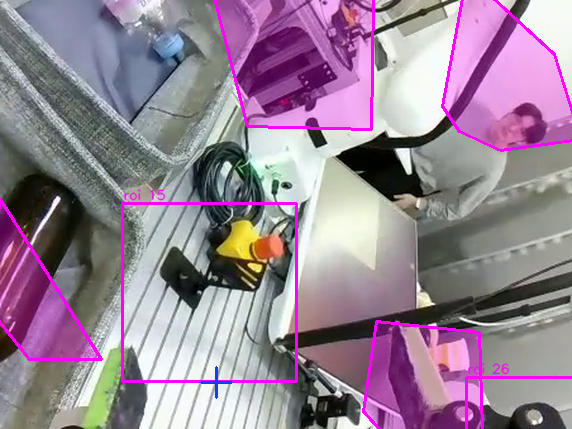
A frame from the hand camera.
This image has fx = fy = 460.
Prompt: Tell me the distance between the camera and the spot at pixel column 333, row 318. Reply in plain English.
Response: From where the picture was taken, the spot at pixel column 333, row 318 is about 85.3cm away.

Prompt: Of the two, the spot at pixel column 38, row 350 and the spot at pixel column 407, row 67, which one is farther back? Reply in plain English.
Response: Measured from the camera, the farther of the spot at pixel column 38, row 350 and the spot at pixel column 407, row 67 is the spot at pixel column 407, row 67.

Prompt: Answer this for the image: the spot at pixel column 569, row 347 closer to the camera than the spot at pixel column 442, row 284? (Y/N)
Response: Y

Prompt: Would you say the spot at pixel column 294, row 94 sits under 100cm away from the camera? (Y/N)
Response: N

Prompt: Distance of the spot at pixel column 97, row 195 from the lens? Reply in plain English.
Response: The spot at pixel column 97, row 195 is at a depth of 29.5cm.

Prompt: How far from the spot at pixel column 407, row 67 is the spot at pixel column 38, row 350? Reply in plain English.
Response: The straight-line distance between the spot at pixel column 38, row 350 and the spot at pixel column 407, row 67 is 66.8cm.

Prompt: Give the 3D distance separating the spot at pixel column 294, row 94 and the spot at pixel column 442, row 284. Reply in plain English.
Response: The vector from the spot at pixel column 294, row 94 to the spot at pixel column 442, row 284 has a length of 168.7cm.

